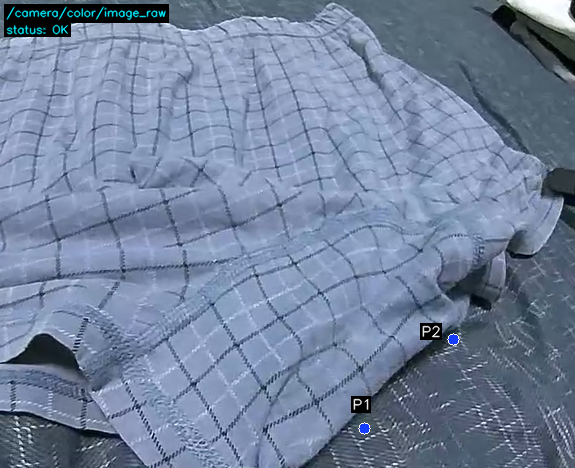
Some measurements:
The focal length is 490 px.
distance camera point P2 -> Approx. 178 millimeters.
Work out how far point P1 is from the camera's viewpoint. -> Approx. 141 millimeters.
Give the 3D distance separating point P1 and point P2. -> Approx. 58 millimeters.
